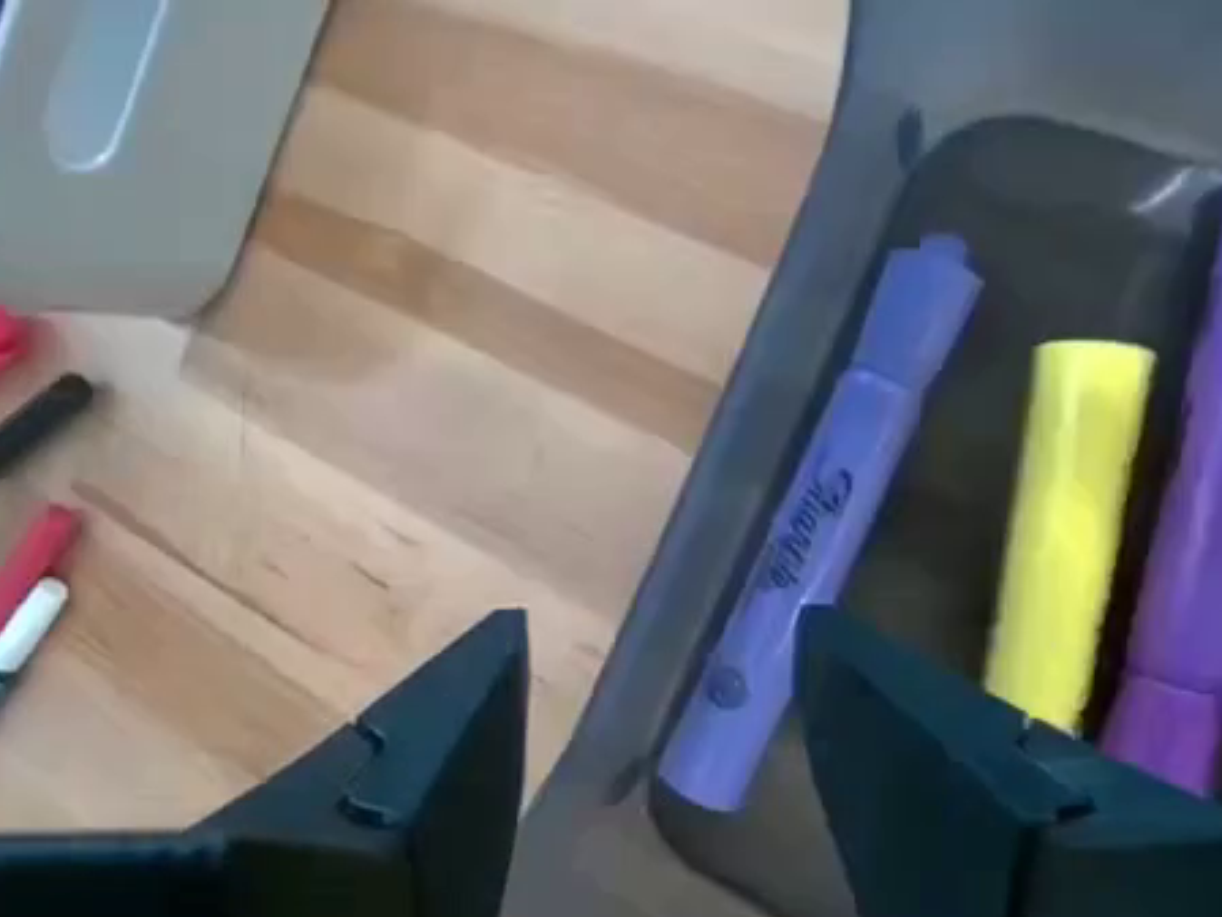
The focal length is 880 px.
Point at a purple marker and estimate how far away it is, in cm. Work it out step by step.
Position in the image: (926, 295)
Endpoints: (784, 501), (863, 537)
Span in the image = √((863 - 784)² + (537 - 501)²) = 87 px
Real span ≈ 1.6 cm
Depth = focal length · real span / span in the image = 880 · 1.6 / 87 = 16.2 cm
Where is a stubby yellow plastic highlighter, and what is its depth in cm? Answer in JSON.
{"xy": [1090, 371], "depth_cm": 15.2}
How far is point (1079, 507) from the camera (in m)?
0.154
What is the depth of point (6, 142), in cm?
16.3
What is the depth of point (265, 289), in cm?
23.5
